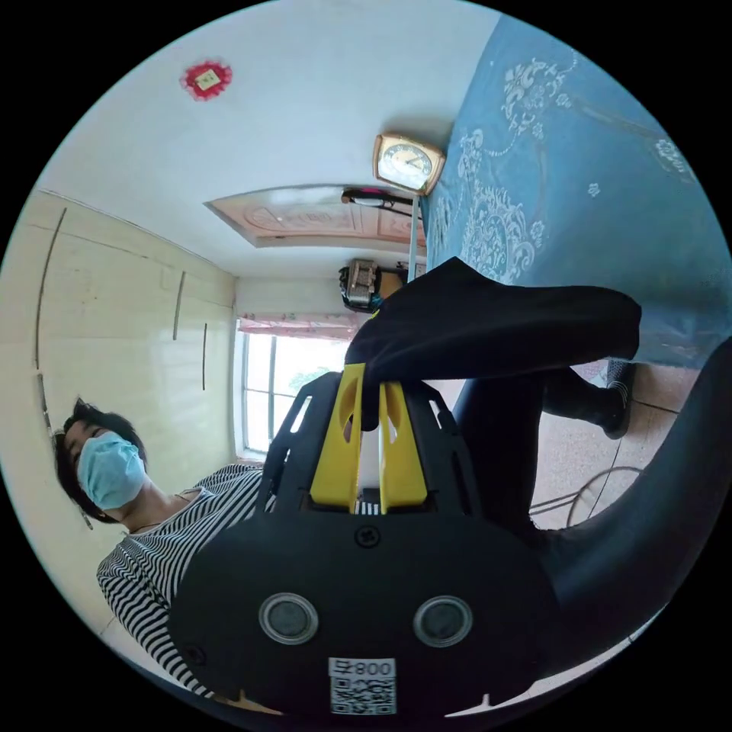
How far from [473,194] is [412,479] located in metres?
0.952

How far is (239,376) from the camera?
12.767 feet

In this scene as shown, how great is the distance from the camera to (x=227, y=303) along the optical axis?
11.255 ft

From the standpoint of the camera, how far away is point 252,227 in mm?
2030

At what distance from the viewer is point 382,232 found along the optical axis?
2.181 metres

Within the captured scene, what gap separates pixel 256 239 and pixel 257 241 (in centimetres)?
3.5

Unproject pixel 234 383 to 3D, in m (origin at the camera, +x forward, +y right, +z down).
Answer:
(3.760, -2.659, 0.211)

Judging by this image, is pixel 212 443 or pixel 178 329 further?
pixel 212 443

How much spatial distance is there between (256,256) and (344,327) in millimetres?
1853

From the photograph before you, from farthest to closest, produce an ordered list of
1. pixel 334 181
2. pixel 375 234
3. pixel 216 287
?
pixel 216 287
pixel 375 234
pixel 334 181

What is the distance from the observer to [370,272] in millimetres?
2748

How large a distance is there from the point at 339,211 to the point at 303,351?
2646 millimetres

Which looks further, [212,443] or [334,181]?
[212,443]

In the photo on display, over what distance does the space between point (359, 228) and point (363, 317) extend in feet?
5.284

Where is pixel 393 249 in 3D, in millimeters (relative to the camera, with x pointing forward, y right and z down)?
(2421, 295, -1524)

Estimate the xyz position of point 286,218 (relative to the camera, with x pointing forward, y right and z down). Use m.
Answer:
(1.879, -0.897, -1.661)

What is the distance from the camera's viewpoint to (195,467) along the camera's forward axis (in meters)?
2.822

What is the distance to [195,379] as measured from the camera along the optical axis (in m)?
2.894

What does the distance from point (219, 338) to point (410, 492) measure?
4.365m

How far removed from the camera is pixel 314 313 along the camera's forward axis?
3665 mm

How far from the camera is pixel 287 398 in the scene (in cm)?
402.5

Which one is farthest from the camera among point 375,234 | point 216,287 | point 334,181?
point 216,287
